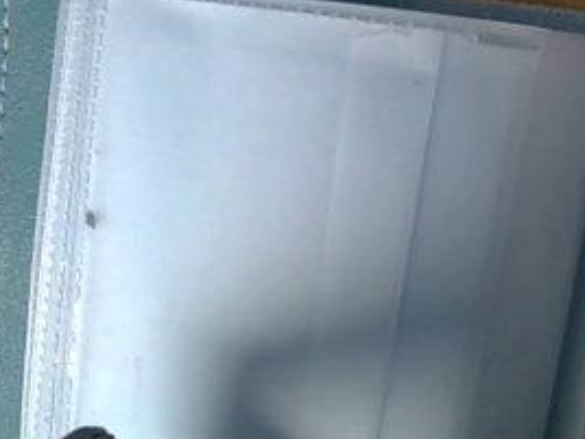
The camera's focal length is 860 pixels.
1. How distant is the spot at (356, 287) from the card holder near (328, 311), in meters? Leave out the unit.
0.005
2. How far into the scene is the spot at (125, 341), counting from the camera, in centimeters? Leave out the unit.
10.9
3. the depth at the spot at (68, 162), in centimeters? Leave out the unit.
11.0
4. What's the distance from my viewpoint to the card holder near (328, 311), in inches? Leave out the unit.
3.7
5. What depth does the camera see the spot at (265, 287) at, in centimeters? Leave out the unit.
9.7
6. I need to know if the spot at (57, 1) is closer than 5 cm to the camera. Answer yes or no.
No.
